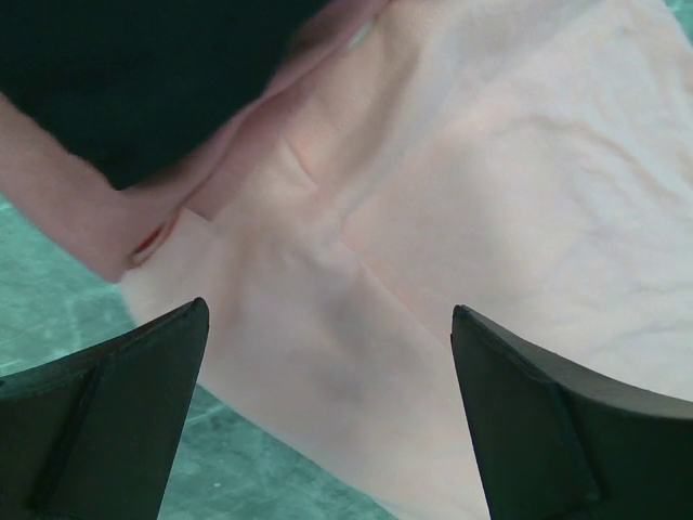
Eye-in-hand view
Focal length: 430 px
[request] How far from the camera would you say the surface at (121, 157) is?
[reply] roughly 117 mm
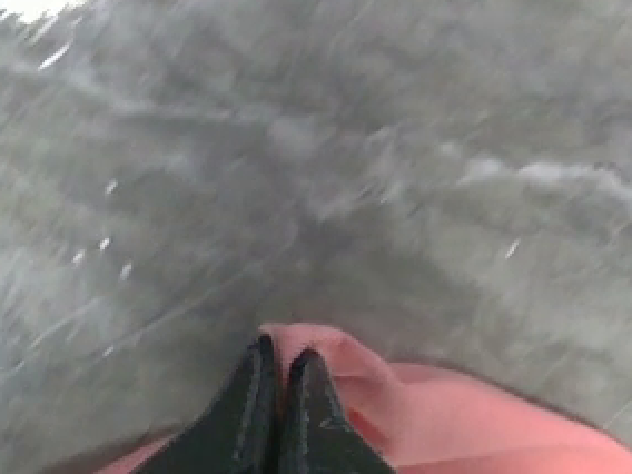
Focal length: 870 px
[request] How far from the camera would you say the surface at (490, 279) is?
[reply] roughly 163 mm
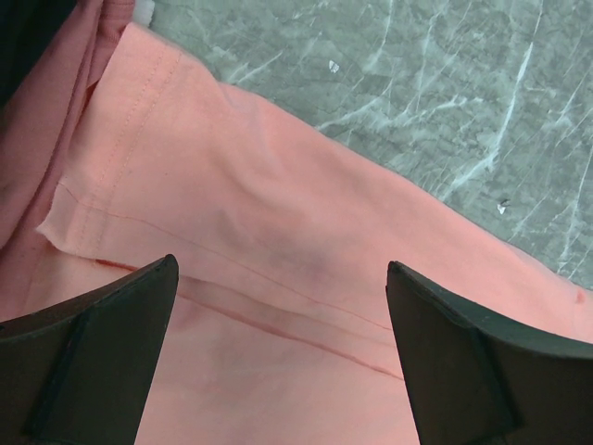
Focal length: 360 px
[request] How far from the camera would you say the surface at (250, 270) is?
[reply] roughly 218 mm
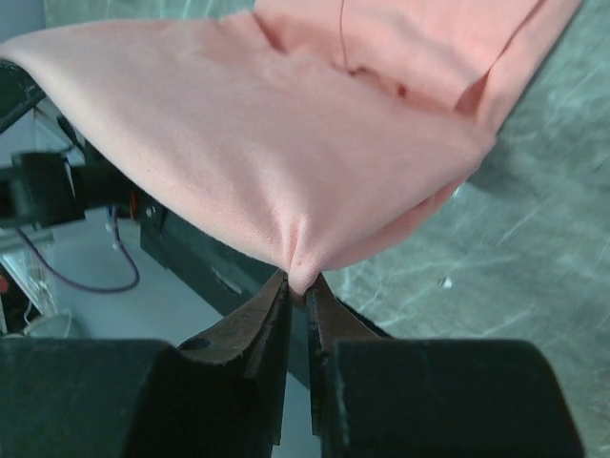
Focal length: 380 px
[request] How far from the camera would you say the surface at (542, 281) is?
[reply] roughly 245 mm
